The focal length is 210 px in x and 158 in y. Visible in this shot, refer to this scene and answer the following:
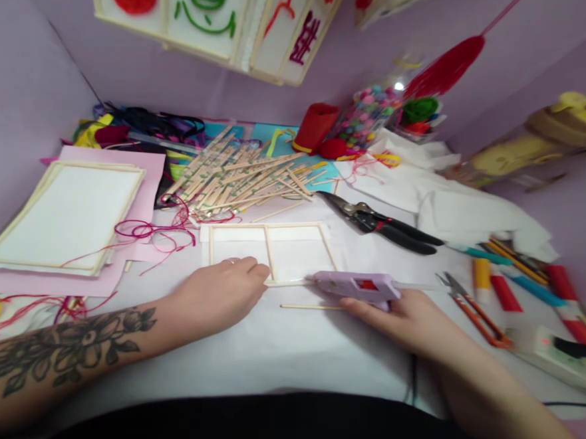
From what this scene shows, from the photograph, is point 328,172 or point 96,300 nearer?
point 96,300

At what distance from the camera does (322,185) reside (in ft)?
1.332

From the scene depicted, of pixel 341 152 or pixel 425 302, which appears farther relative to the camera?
pixel 341 152

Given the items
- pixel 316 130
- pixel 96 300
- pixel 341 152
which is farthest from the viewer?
pixel 341 152

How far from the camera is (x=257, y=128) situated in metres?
0.466

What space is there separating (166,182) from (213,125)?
0.204 m

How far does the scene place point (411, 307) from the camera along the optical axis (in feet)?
0.788

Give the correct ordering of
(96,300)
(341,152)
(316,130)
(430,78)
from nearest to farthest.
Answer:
(96,300) → (430,78) → (316,130) → (341,152)

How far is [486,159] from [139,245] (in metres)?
0.562

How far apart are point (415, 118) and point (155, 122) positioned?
49.4cm

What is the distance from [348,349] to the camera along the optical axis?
25.9cm

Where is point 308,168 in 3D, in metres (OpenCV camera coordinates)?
(0.027, -0.130, 0.420)

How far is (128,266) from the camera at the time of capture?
0.232m

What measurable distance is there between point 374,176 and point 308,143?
0.499 ft

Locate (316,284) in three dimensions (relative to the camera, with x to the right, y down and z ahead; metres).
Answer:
(0.028, 0.110, 0.274)

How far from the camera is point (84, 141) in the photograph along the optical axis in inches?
11.77

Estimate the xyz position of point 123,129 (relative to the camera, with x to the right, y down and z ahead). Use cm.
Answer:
(-29.3, -21.2, 31.5)

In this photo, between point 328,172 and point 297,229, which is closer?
point 297,229

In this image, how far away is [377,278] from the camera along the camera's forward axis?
0.781 ft

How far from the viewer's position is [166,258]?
252mm

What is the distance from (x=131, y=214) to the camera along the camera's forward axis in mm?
258

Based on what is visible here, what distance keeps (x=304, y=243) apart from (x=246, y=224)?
95mm

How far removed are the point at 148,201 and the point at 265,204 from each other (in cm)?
18.0
